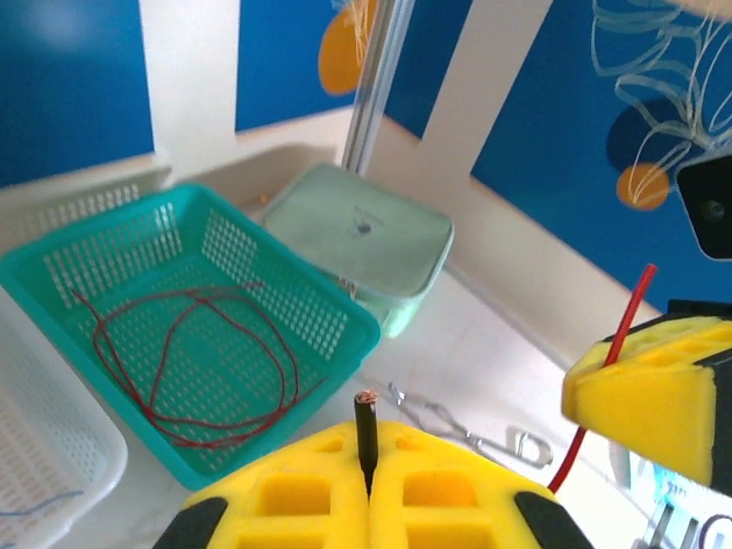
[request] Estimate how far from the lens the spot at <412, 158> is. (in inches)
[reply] ~33.1 in
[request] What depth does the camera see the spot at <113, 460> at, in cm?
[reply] ~36.8 cm
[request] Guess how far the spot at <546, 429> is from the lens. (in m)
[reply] ~0.613 m
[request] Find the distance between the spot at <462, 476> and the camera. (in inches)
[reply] ~2.8 in
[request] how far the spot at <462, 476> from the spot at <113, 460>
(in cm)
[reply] ~39.0 cm
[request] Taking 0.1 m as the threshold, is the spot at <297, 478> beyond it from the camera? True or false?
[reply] false
